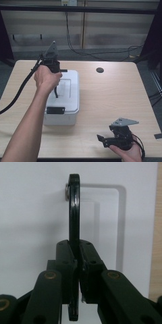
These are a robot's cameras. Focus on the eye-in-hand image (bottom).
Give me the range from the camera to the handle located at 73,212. 94 mm from the camera.
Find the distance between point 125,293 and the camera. Maybe 64 mm.
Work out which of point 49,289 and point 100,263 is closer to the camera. Point 49,289 is nearer the lens.
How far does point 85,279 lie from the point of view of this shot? The camera is 83 mm from point 85,279.
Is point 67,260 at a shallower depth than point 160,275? yes
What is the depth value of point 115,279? That's 73 mm.
